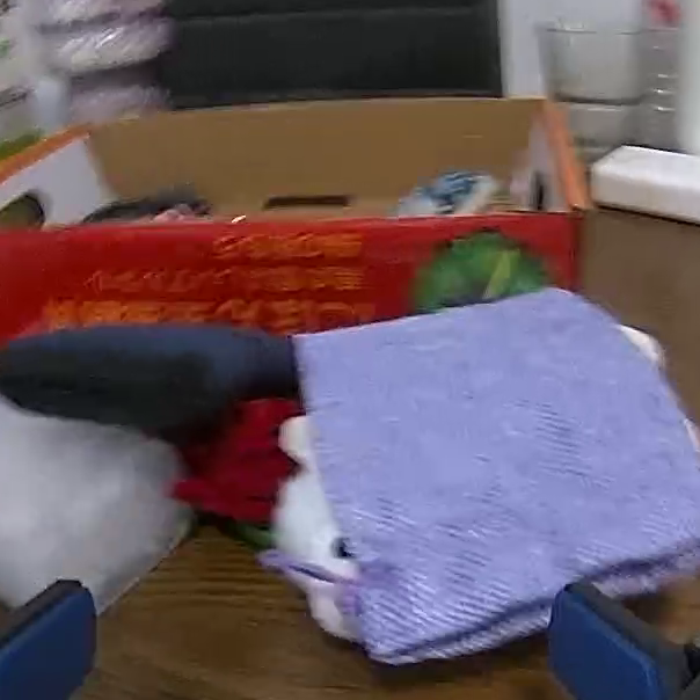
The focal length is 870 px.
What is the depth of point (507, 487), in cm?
20.0
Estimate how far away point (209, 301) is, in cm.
36.7
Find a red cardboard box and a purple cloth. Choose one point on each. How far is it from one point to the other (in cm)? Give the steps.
Red cardboard box: at (301, 242), depth ≈ 34.4 cm
Purple cloth: at (501, 452), depth ≈ 20.8 cm
Offset in the image plane ≈ 9.1 cm
Depth offset = 34.4 - 20.8 = 13.6 cm
Distance = √(offset in the image plane² + depth offset²) = √(9.1² + 13.6²) = 16.4 cm
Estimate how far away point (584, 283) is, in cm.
42.9
